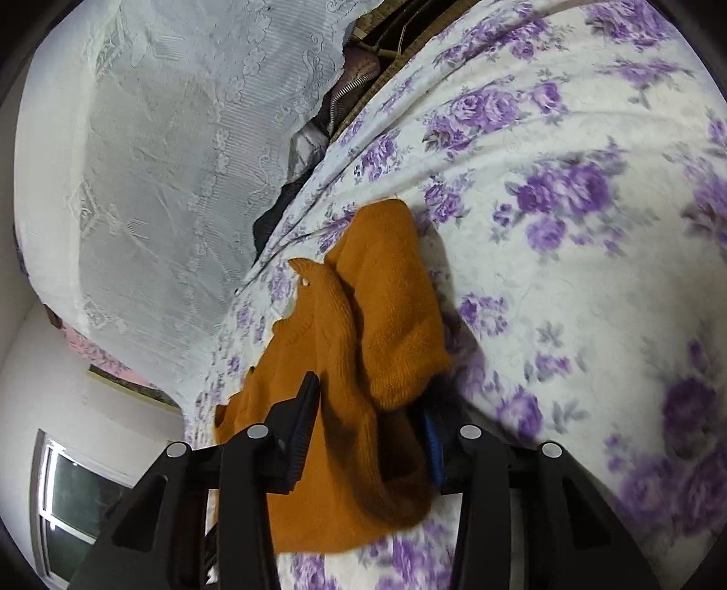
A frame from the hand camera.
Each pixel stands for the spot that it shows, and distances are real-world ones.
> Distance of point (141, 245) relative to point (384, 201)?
around 72.1cm
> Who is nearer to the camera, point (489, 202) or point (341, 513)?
point (341, 513)
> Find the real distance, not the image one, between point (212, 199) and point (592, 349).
around 64.5cm
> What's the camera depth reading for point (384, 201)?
around 15.2cm
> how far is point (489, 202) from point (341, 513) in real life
around 14.3cm
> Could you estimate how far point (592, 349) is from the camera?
around 5.9cm
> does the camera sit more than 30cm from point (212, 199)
yes
